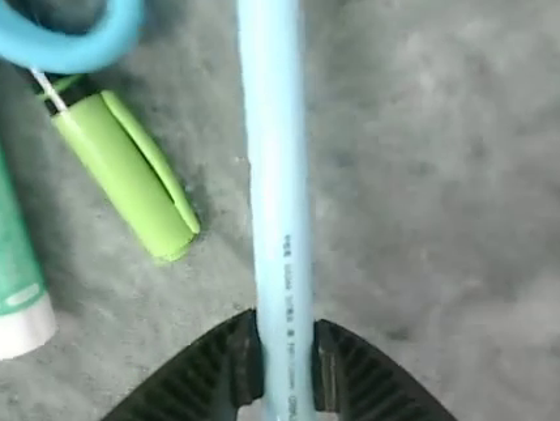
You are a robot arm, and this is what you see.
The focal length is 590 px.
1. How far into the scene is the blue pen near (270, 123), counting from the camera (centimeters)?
~11.5 centimeters
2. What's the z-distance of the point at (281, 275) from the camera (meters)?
~0.123 meters
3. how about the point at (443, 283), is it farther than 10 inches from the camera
Nope
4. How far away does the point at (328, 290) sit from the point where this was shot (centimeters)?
~16.0 centimeters
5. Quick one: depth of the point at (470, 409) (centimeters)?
~17.2 centimeters
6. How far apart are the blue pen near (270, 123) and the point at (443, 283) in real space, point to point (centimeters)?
~7.2 centimeters
